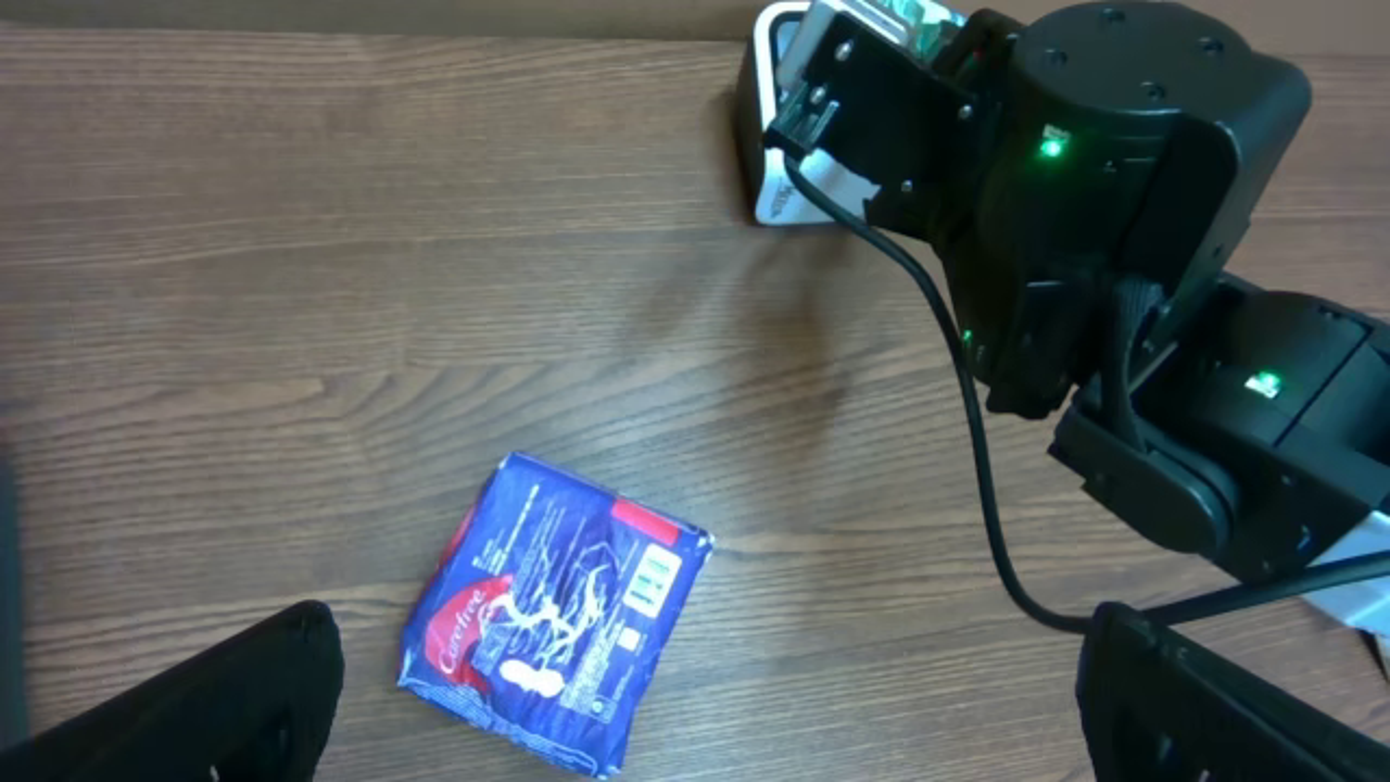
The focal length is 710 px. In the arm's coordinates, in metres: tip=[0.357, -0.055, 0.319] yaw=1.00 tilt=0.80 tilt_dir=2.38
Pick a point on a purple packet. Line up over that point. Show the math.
Purple packet: pixel (544, 620)
Where the gripper would land: (591, 634)
Gap right in the image ≈ -0.023 m
Gap up in the image ≈ 0.007 m
Image right, in the arm's axes = (cos(yaw), sin(yaw)) = (cos(1.00), sin(1.00)) = (0.540, 0.841)
Image up, in the arm's axes = (-sin(yaw), cos(yaw)) = (-0.841, 0.540)
Move = gap right × image right + gap up × image up = -0.023 × (0.540, 0.841) + 0.007 × (-0.841, 0.540) = (-0.018, -0.016) m
Goal = tip + move = (0.357, -0.055) + (-0.018, -0.016) = (0.339, -0.071) m
Length of the move = √((-0.018)² + (-0.016)²) = 0.024 m
Already lined up (within 0.02 m)? 0.024 ≥ 0.02, so no
